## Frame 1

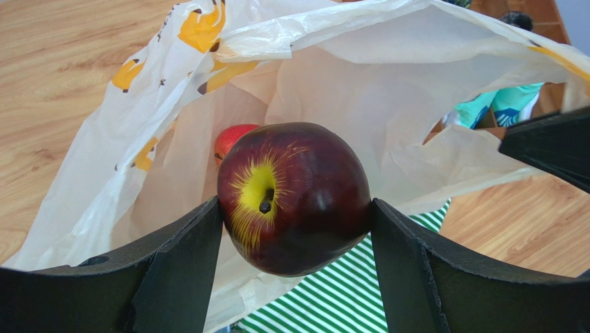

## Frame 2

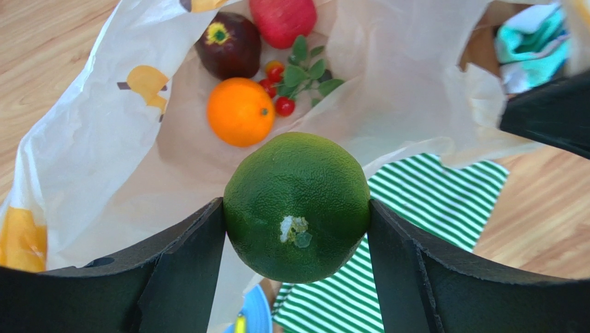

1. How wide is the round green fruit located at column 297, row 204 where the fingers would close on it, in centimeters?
Around 6.4 cm
